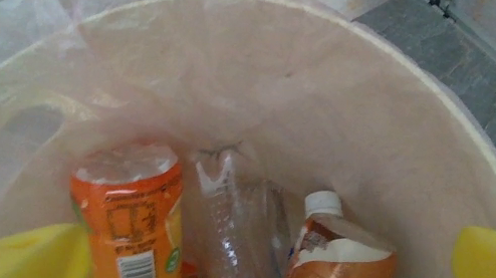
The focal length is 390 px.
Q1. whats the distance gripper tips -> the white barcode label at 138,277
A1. Around 17.0cm to the white barcode label at 138,277.

